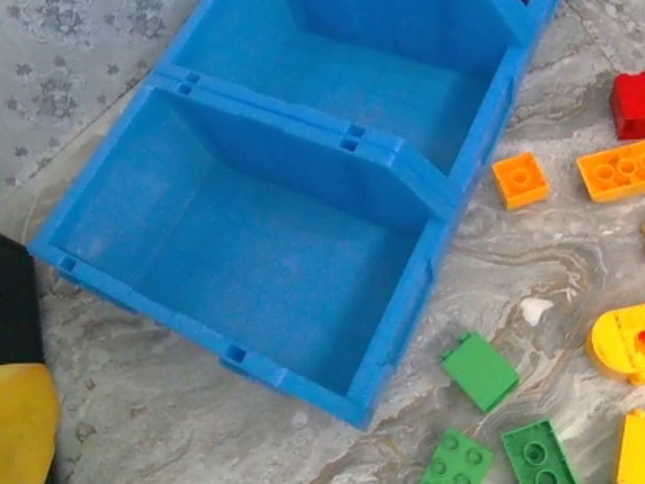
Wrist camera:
Query: With the small green brick seen at (473, 364) as the goal, is the required motion of the blue tray seen at (271, 199) to the left or to the right in the image?
Result: Right.
Query: As seen in the frame, should the blue tray seen at (271, 199) be carried up or down to reach the small green brick seen at (473, 364)?
Result: Down.
Query: Is the small green brick seen at (473, 364) under 20 millimeters across?
Result: No.
